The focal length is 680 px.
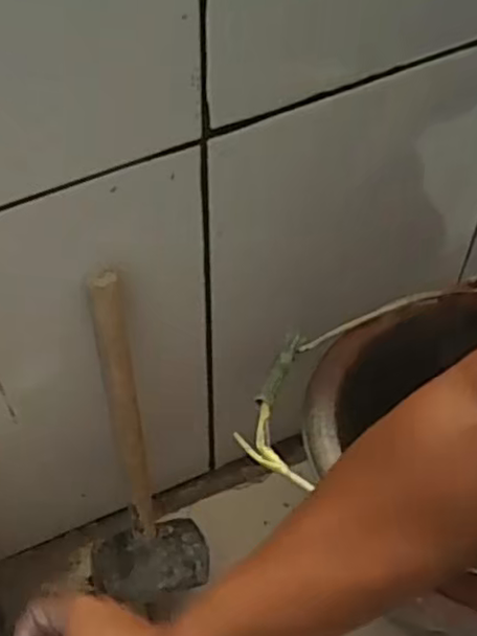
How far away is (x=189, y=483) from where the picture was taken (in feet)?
2.17

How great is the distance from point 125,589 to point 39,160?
0.31 m

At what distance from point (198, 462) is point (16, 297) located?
255 mm

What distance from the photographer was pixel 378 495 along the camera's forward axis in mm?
345

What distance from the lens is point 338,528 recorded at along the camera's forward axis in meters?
0.35

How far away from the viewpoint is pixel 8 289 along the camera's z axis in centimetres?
50.5

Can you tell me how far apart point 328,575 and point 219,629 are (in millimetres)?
71

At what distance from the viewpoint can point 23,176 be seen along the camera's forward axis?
44.7 centimetres

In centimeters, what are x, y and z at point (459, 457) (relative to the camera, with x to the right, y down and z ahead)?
(10.1, 6.6, 32.9)

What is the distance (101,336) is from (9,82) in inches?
6.09

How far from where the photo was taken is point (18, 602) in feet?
1.86

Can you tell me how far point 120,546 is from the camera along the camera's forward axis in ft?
1.64

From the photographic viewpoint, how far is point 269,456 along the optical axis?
0.46 meters

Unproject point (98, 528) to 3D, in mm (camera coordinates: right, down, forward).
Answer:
(-134, 202, 626)

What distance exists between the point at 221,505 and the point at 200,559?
4.96 inches

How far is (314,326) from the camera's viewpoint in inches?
44.77

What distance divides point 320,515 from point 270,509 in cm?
29.6

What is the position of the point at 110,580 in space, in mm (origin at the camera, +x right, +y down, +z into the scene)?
(-97, 199, 490)
